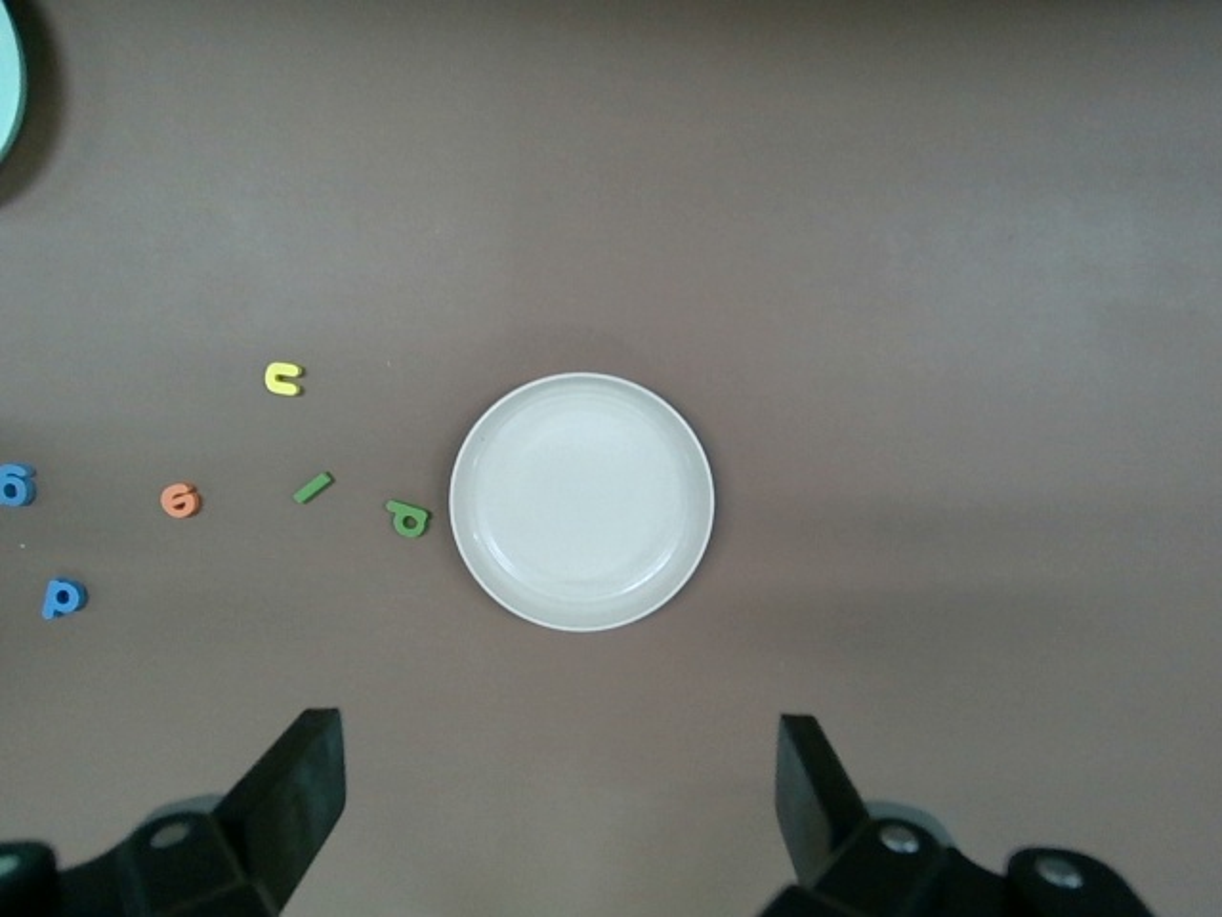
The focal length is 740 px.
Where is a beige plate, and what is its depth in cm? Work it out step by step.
Position in the image: (581, 501)
Edges: (449, 502), (715, 502)
Size in the image = 715 - 449 = 266 px
True size ~ 20.2 cm
Distance = focal length * true size / size in the image = 740 * 20.2 / 266 = 56.2 cm
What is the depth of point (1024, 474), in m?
0.58
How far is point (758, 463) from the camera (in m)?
0.58
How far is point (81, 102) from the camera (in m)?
0.53
